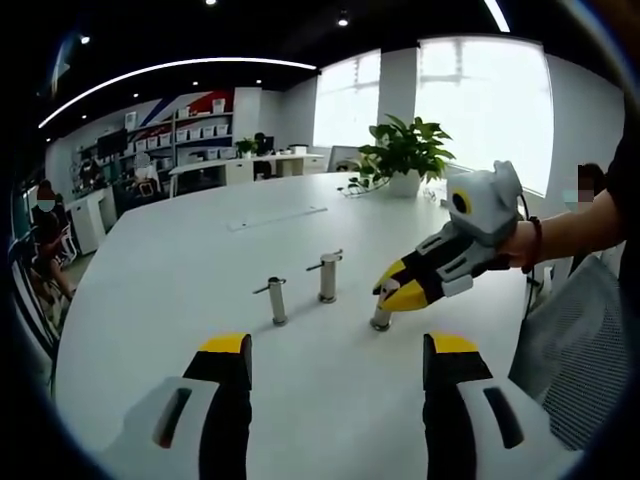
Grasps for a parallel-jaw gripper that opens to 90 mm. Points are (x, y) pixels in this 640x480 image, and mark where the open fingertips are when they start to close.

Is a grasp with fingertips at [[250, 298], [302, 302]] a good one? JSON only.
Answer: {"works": true}

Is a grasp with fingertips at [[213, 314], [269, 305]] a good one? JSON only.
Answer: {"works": false, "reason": "finger_hits_object"}

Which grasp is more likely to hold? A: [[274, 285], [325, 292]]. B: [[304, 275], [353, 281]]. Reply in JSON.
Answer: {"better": "B", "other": "misses"}

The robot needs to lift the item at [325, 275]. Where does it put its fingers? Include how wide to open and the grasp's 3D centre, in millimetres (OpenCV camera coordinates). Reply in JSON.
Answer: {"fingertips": [[311, 277], [346, 279]], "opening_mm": 44, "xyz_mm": [-5, 43, 270]}

